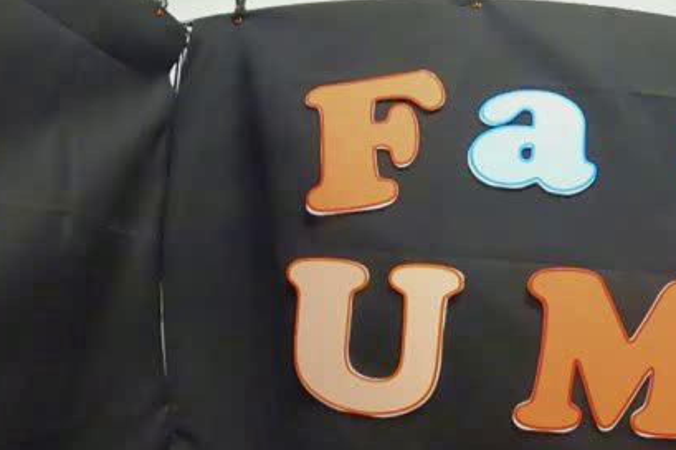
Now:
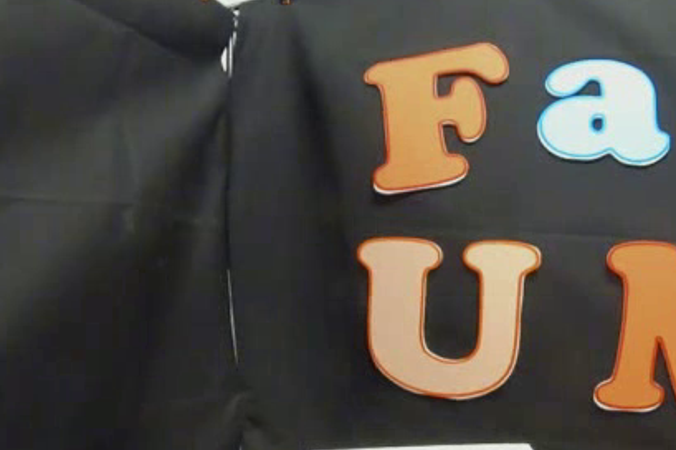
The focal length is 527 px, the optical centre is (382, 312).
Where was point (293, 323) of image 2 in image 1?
[221, 337]
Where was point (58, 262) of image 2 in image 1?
out of view
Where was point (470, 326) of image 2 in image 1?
[393, 346]
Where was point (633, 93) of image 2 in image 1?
[564, 123]
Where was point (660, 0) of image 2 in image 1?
[600, 33]
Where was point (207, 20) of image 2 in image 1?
[160, 35]
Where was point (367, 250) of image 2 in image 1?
[296, 270]
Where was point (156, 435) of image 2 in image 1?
[83, 443]
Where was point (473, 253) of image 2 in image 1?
[399, 276]
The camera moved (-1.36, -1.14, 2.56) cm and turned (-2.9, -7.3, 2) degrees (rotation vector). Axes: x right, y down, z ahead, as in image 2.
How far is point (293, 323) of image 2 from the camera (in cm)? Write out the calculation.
Match in image 1: (221, 337)
Lens distortion: small
Corrected for the turn = (221, 337) rotated by (2.9, 7.3, -2) degrees = (293, 314)
Shift in y = 314 - 323 = -9 px, too small to triangulate
Estimated depth ≈ 105.2 cm
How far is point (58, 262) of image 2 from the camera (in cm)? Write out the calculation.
Match in image 1: out of view, so can't triangulate
Estimated depth ≈ 66.6 cm
